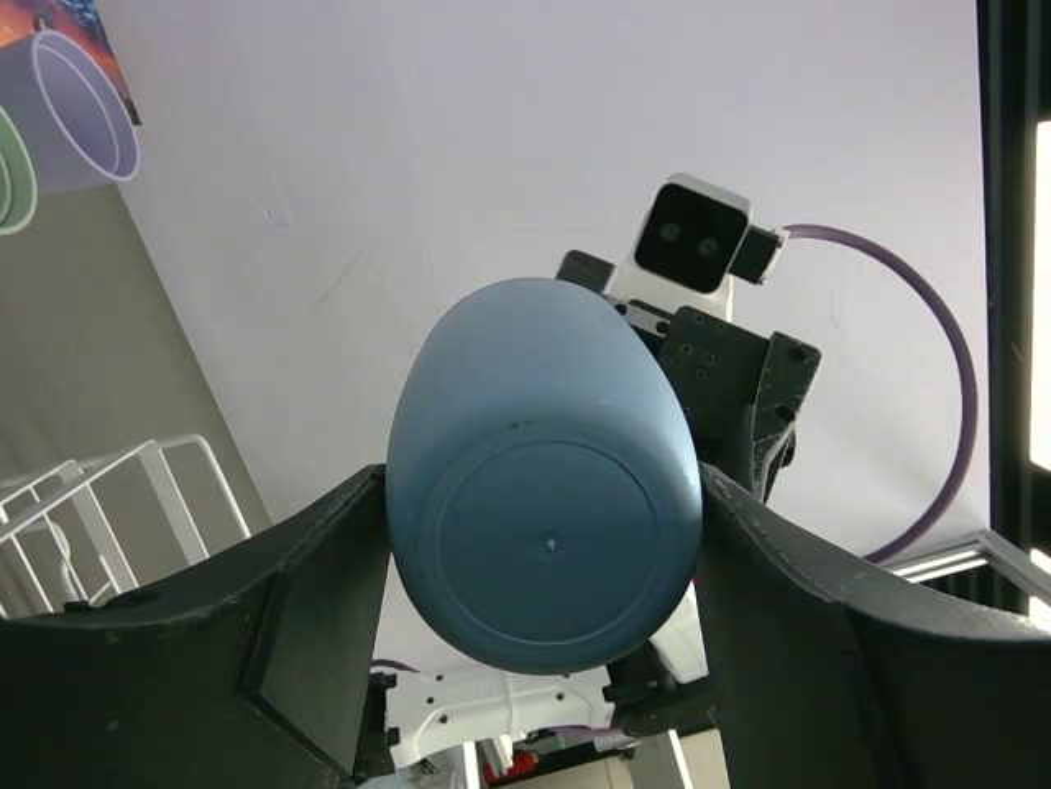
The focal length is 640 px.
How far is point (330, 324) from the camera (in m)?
0.73
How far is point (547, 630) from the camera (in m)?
0.12
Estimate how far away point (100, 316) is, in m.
0.55
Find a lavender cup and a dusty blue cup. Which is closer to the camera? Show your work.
Lavender cup: at (74, 107), depth ~ 41.8 cm
Dusty blue cup: at (542, 493), depth ~ 10.6 cm
Comparison: 10.6 < 41.8
Closer to the camera: dusty blue cup
